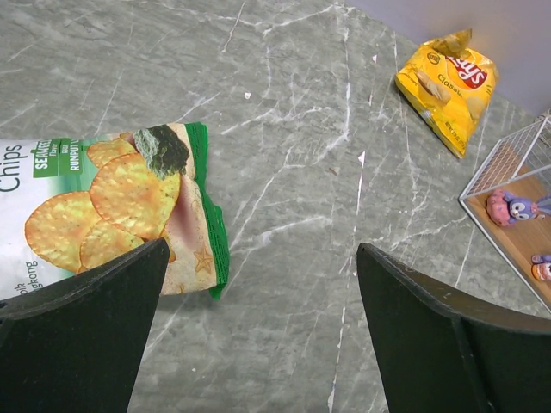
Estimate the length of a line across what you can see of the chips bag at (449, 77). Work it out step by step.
Real span: about 15.9 cm
Edge pixels: (422, 44), (481, 116)
Apparent span = sqrt((481 - 422)^2 + (116 - 44)^2) = 93 px
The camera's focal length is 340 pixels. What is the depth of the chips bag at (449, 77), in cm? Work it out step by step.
Distance = focal length * real span / apparent span = 340 * 15.9 / 93 = 58.1 cm
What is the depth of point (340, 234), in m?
0.415
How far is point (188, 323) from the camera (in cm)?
31.8
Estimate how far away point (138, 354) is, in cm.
12.0
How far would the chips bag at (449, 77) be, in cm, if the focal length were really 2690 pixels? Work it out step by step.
Distance = focal length * real span / apparent span = 2690 * 15.9 / 93 = 459.9 cm
